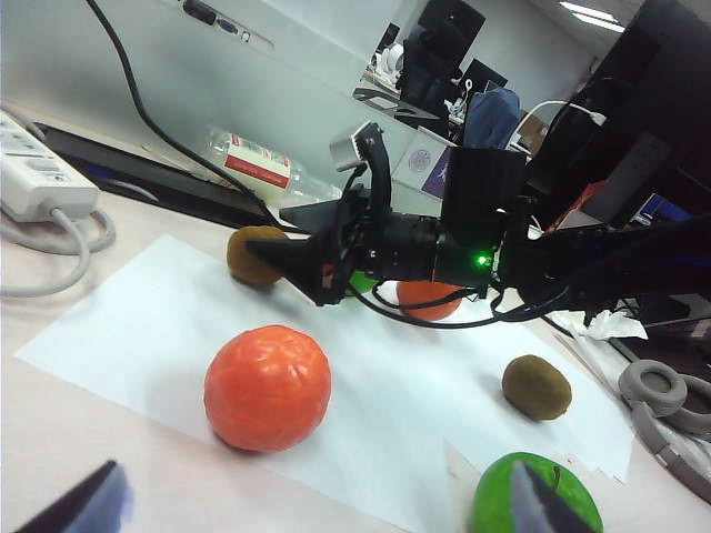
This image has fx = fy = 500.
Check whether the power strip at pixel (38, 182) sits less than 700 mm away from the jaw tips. yes
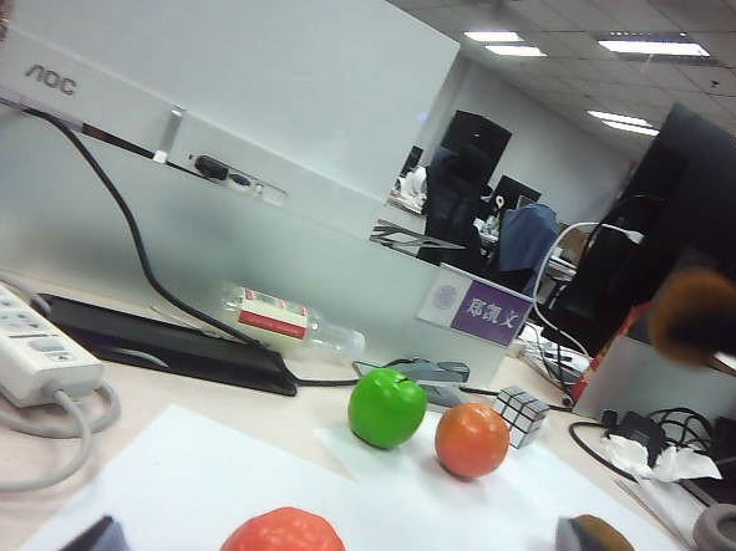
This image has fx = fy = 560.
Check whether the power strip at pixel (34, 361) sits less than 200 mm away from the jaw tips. no
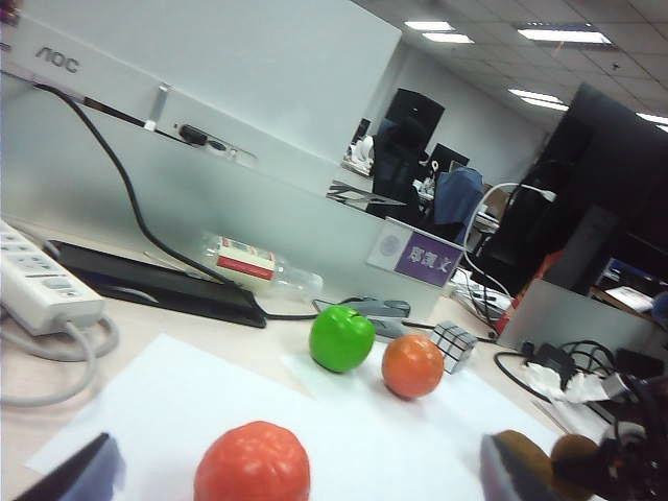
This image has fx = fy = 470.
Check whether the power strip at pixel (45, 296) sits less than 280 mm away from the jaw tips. no
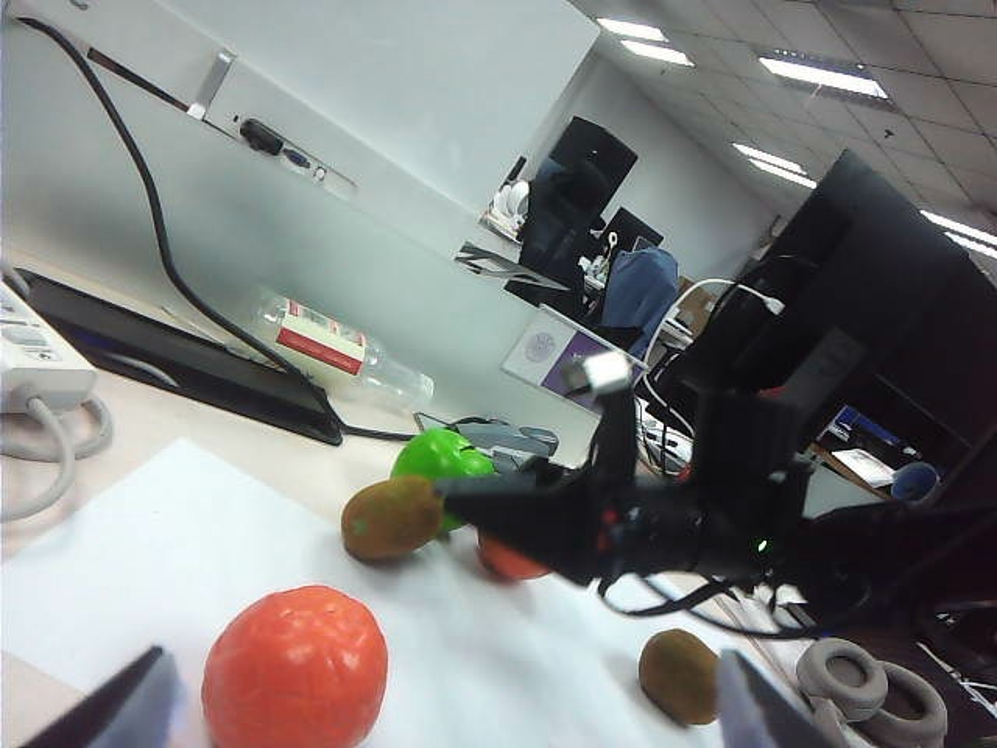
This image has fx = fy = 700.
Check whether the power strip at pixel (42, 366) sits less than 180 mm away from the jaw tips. no
